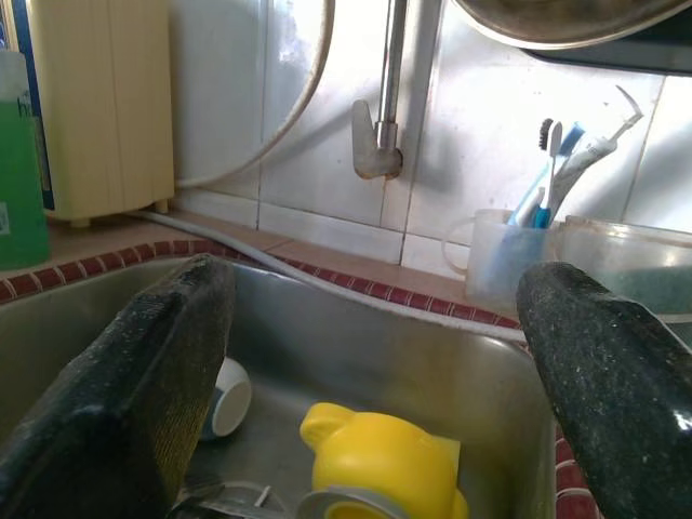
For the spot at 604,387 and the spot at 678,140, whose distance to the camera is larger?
spot at 678,140

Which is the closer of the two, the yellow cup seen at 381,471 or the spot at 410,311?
yellow cup seen at 381,471

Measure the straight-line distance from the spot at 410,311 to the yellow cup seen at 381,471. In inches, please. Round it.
5

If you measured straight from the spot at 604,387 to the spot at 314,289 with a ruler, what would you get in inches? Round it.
14

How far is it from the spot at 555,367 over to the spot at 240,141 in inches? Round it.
20

